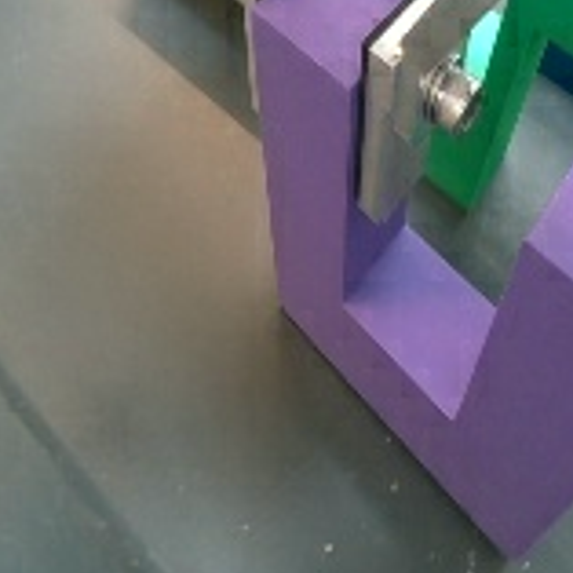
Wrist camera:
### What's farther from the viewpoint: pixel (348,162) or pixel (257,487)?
Pixel (257,487).

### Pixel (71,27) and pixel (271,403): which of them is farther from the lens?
Pixel (71,27).

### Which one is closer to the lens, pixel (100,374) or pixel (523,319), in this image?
Pixel (523,319).

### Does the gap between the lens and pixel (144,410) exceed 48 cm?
No.

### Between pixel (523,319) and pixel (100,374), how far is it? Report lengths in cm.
14.5 cm.

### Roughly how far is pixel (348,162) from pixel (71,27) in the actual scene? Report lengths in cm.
19.0 cm.

